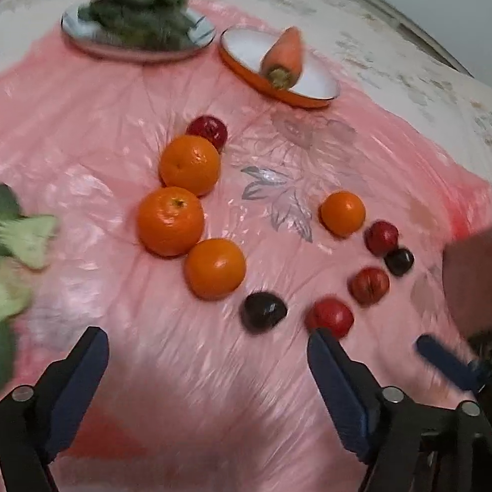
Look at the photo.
Using the wrist camera's axes, express the position of the red apple at <329, 314> relative to the orange fruit at <172, 213> as left/right, up/down and forward/back distances. I need it in millimeters. No need to be exact. Answer: right 101 mm, then down 64 mm, then forward 7 mm
From what you can see, is the orange fruit at <172, 213> too wide to fit between fingers opened to 20 mm? Return a boolean. Answer: true
